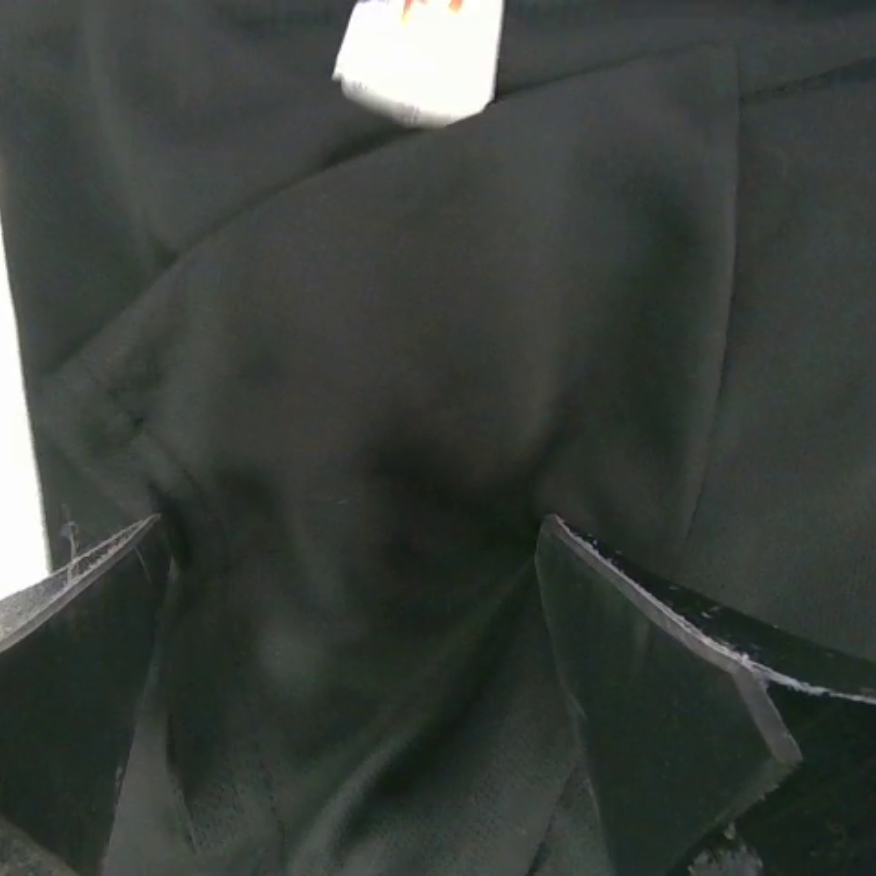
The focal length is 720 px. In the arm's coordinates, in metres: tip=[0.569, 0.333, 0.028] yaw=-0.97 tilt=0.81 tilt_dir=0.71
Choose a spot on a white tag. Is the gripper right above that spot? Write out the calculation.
White tag: at (418, 59)
Going straight down, the gripper lands at: (350, 539)
Offset right in the image ~ 0.014 m
Offset up in the image ~ 0.098 m
Image right, in the arm's axes = (cos(yaw), sin(yaw)) = (cos(-0.97), sin(-0.97)) = (0.565, -0.825)
Image up, in the arm's axes = (-sin(yaw), cos(yaw)) = (0.825, 0.565)
Move = offset right * image right + offset up * image up = 0.014 * (0.565, -0.825) + 0.098 * (0.825, 0.565) = (0.089, 0.044) m
Target = tip + move = (0.569, 0.333) + (0.089, 0.044) = (0.658, 0.377) m
Distance to move = sqrt(0.089**2 + 0.044**2) = 0.099 m
Lined up (within 0.02 m)? 0.099 >= 0.02, so no
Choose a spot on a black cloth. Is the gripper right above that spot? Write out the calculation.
Black cloth: at (632, 302)
Going straight down, the gripper lands at: (350, 539)
Offset right in the image ~ 0.058 m
Offset up in the image ~ 0.049 m
Image right, in the arm's axes = (cos(yaw), sin(yaw)) = (cos(-0.97), sin(-0.97)) = (0.565, -0.825)
Image up, in the arm's axes = (-sin(yaw), cos(yaw)) = (0.825, 0.565)
Move = offset right * image right + offset up * image up = 0.058 * (0.565, -0.825) + 0.049 * (0.825, 0.565) = (0.073, -0.020) m
Target = tip + move = (0.569, 0.333) + (0.073, -0.020) = (0.642, 0.313) m
Distance to move = sqrt(0.073**2 + (-0.020)**2) = 0.076 m
Lined up (within 0.02 m)? 0.076 >= 0.02, so no
